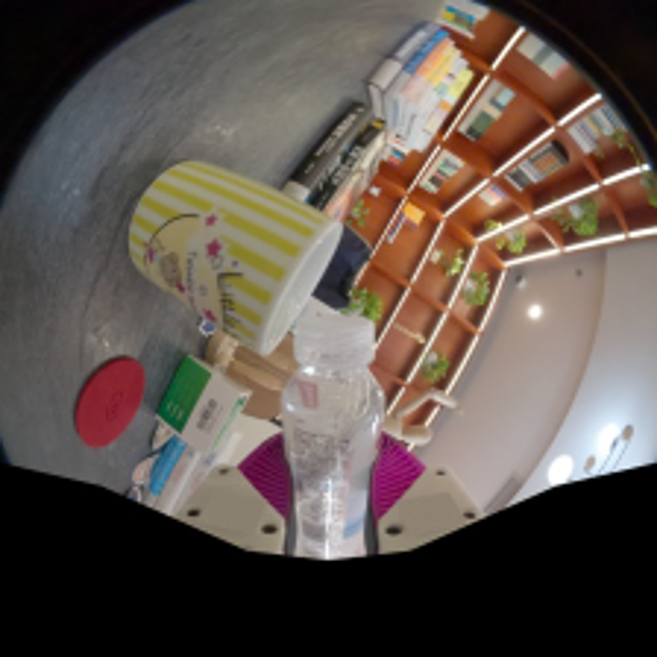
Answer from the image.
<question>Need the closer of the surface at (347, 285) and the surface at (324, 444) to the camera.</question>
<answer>Measured from the camera, the closer of the surface at (347, 285) and the surface at (324, 444) is the surface at (324, 444).</answer>
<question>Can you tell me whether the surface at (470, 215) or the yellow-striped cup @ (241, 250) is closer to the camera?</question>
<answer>Checking the surface at (470, 215) against the yellow-striped cup @ (241, 250), the one with less depth is the yellow-striped cup @ (241, 250).</answer>
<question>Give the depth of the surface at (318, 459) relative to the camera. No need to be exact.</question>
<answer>The surface at (318, 459) lies at roughly 93 millimeters from the camera.</answer>
